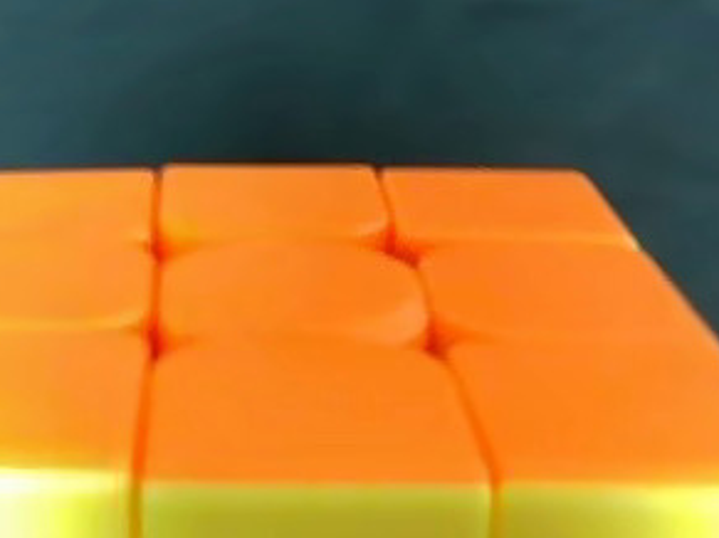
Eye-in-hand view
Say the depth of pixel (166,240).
It's about 4.2 in away.

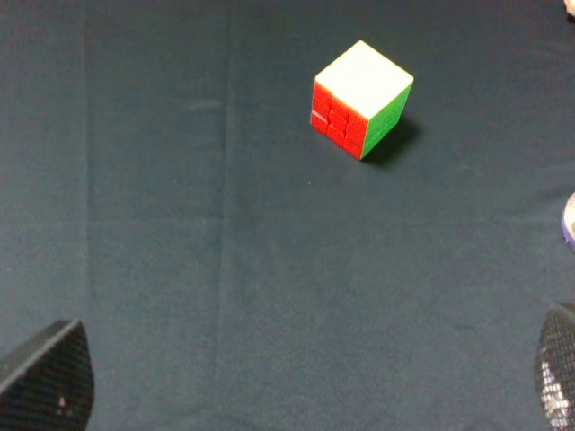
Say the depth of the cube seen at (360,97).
It's about 13.3 in away.

